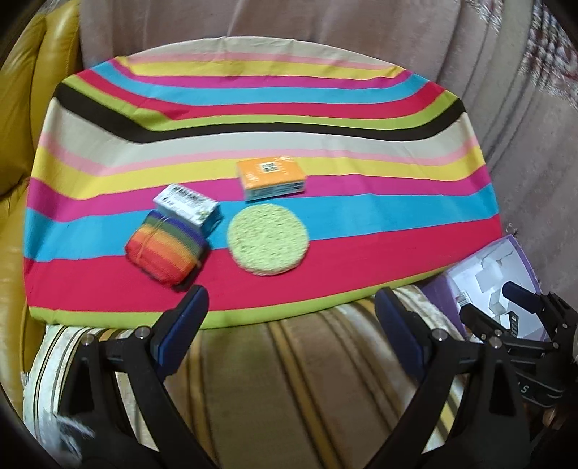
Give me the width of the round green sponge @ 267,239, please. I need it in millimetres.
About 78 millimetres, judging by the image.
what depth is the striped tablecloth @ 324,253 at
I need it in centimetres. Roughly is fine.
I'd estimate 22 centimetres.
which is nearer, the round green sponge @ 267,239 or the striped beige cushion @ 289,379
The striped beige cushion is nearer.
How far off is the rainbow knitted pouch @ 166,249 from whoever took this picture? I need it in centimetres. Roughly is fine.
Around 16 centimetres.
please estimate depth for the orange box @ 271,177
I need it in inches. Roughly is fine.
10 inches, roughly.
